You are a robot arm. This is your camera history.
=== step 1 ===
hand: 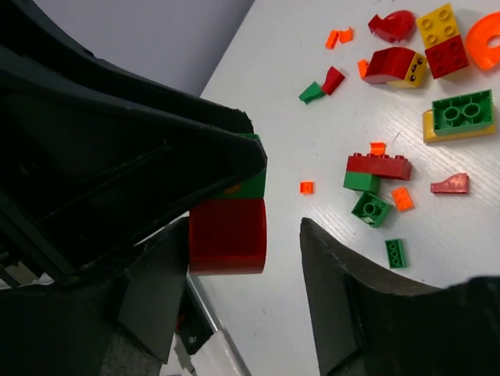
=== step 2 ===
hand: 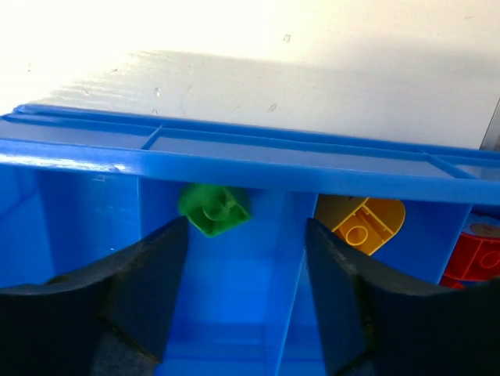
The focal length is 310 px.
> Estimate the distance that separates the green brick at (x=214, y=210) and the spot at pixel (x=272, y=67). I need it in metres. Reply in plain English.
It's about 0.09 m.
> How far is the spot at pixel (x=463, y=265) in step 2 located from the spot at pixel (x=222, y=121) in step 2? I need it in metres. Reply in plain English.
It's about 0.18 m.
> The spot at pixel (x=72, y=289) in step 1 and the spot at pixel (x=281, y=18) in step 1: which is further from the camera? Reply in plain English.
The spot at pixel (x=281, y=18) in step 1 is further.
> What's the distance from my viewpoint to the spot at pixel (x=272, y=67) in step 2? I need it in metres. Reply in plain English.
I'd say 0.18 m.
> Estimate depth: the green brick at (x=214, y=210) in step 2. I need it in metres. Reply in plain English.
0.18 m.
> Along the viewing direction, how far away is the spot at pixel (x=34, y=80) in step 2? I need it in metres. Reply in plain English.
That's 0.17 m.
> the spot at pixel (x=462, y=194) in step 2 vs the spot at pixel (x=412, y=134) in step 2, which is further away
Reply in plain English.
The spot at pixel (x=412, y=134) in step 2 is the farther one.
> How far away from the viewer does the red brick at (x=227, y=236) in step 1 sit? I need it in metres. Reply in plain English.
It's 0.13 m away.
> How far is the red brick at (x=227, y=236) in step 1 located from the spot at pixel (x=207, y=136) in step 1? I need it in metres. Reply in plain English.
Somewhere around 0.04 m.
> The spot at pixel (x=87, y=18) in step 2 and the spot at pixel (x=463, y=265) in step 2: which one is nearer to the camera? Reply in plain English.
The spot at pixel (x=87, y=18) in step 2, by the look of it.
